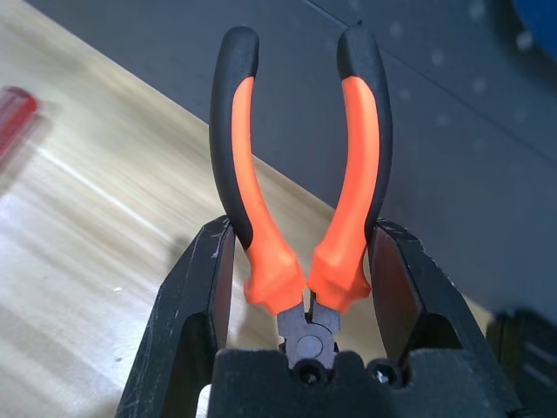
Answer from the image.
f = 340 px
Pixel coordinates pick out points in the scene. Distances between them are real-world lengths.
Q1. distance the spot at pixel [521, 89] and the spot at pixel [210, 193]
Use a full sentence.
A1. Between the spot at pixel [521, 89] and the spot at pixel [210, 193], the distance is 7.6 in.

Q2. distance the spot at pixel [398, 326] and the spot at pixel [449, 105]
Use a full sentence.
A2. Between the spot at pixel [398, 326] and the spot at pixel [449, 105], the distance is 5.4 in.

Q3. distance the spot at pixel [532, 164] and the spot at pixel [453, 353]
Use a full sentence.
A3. Between the spot at pixel [532, 164] and the spot at pixel [453, 353], the distance is 6.5 in.

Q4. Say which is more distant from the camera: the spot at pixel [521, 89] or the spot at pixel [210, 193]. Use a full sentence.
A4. Of the two, the spot at pixel [521, 89] and the spot at pixel [210, 193], the farther is the spot at pixel [210, 193].

